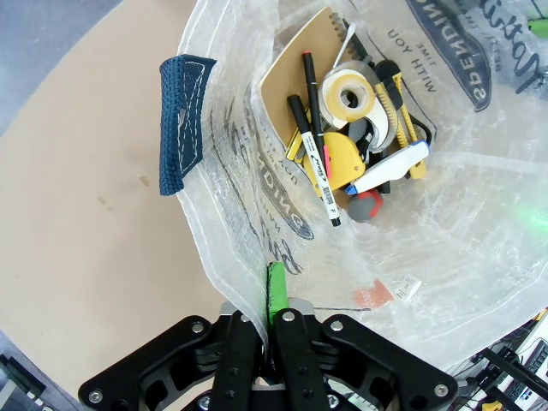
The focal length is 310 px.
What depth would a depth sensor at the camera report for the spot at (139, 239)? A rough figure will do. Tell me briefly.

The spot at (139, 239) sits about 332 millimetres away.

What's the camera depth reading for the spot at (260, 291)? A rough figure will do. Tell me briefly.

113 millimetres or so.

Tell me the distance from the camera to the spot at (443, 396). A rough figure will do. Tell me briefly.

Estimated at 67 millimetres.

